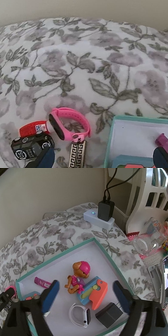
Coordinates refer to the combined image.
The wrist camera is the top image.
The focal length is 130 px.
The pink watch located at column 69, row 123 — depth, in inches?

8 in

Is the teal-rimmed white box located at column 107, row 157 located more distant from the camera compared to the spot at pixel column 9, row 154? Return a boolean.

false

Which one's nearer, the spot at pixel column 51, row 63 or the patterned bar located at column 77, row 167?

the patterned bar located at column 77, row 167

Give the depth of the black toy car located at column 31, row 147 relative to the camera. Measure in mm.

162 mm

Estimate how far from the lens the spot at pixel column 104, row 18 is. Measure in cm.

39 cm

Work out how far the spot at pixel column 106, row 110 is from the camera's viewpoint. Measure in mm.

209 mm

